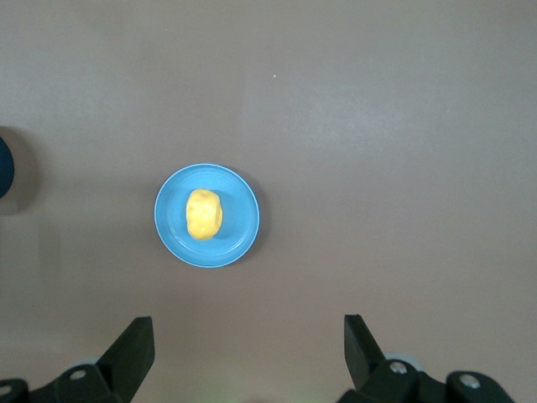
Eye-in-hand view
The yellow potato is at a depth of 22.1 in.
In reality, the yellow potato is 2.5 in wide.
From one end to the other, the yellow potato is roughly 3.5 in.
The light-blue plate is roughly 7.9 in across.
